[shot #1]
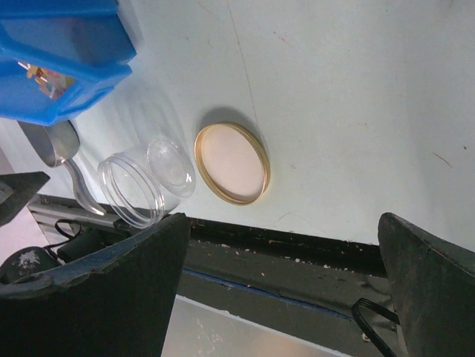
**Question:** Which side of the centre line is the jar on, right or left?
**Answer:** left

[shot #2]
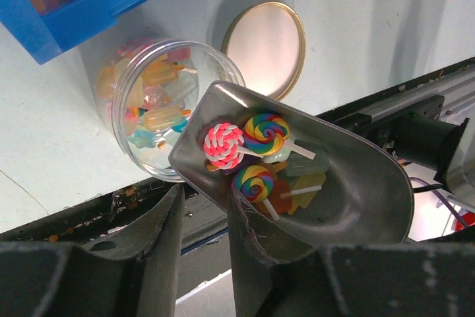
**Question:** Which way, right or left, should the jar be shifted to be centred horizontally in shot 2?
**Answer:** right

